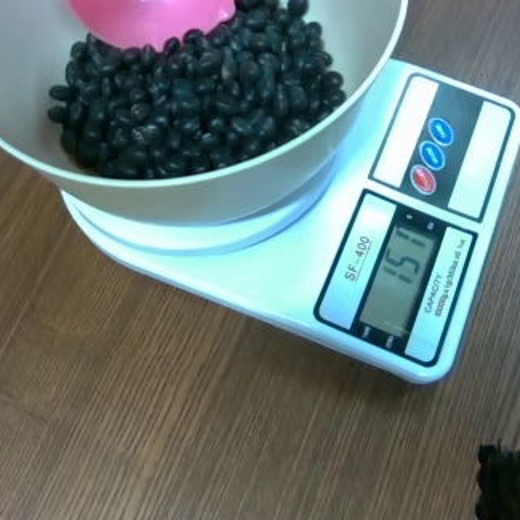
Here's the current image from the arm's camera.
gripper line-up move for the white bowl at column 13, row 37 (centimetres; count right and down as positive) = (-9.9, -7.2)
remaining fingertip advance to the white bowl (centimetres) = 17.2
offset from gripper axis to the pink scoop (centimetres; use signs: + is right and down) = (-5.3, -7.8)
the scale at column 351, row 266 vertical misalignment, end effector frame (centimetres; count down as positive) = 2.0
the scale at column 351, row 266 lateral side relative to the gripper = right
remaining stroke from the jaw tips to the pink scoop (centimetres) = 19.4
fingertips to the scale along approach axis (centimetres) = 14.1
